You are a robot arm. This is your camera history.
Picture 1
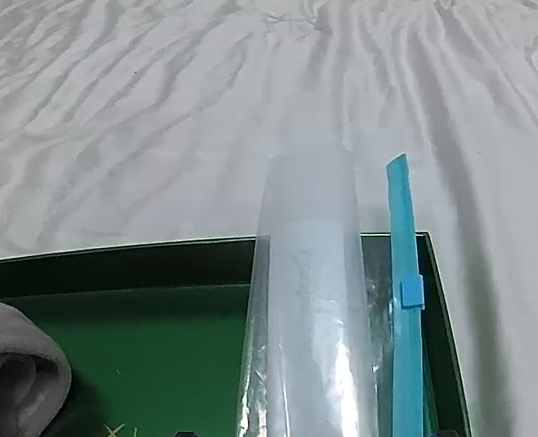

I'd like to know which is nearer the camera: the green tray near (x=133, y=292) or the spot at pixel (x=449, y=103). green tray near (x=133, y=292)
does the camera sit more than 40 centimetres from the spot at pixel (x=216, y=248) no
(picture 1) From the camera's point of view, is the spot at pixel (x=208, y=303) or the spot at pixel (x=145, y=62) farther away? spot at pixel (x=145, y=62)
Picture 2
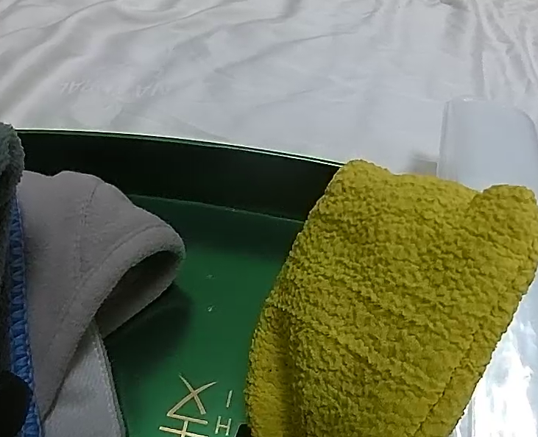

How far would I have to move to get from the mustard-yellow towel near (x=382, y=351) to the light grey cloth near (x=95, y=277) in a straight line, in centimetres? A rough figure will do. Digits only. 9
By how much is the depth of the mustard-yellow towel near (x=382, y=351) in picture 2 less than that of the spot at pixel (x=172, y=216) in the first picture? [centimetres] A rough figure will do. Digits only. 18
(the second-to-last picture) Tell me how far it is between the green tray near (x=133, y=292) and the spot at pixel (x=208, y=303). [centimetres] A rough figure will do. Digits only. 4
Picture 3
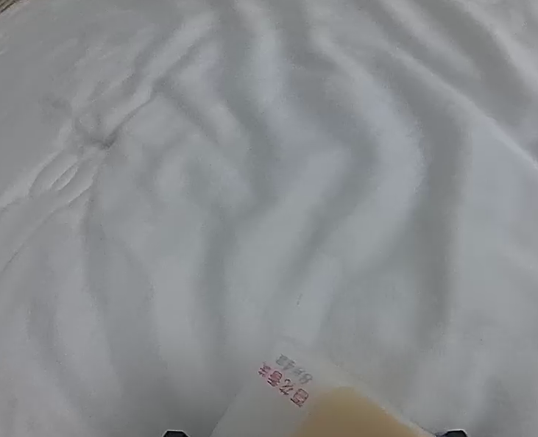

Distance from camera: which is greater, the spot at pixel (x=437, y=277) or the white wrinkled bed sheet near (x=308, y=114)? white wrinkled bed sheet near (x=308, y=114)
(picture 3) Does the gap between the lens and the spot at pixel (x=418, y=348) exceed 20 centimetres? no
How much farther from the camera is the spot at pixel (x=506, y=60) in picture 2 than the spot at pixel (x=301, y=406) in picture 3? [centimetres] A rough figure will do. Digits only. 21
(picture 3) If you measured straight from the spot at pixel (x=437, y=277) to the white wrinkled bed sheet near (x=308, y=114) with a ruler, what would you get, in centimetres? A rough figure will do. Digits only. 7
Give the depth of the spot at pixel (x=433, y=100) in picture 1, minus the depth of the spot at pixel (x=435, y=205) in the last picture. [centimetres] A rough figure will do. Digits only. 21
